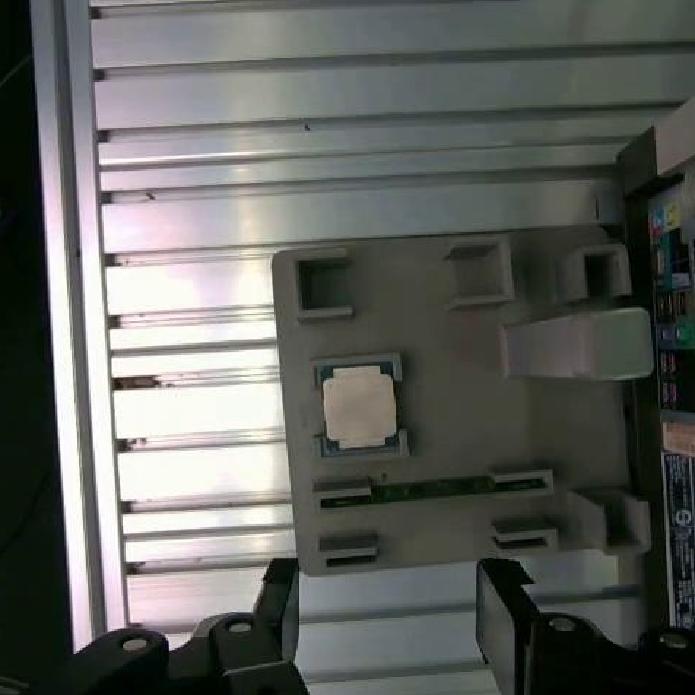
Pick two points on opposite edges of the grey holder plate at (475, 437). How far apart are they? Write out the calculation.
Physical size ≈ 22.0 cm
Edges: (283, 412), (624, 388)
Apparent size = √((624 − 283)² + (412 − 388)²) = 342 px
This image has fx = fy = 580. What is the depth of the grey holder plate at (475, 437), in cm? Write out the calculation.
Distance from the camera = focal length × physical size ÷ apparent size = 580 × 22.0 ÷ 342 = 37.3 cm
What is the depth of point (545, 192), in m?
0.38
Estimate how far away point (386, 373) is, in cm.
35.6
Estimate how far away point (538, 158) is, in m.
0.38
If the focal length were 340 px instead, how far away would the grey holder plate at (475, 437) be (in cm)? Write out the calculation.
Distance from the camera = focal length × physical size ÷ apparent size = 340 × 22.0 ÷ 342 = 21.9 cm
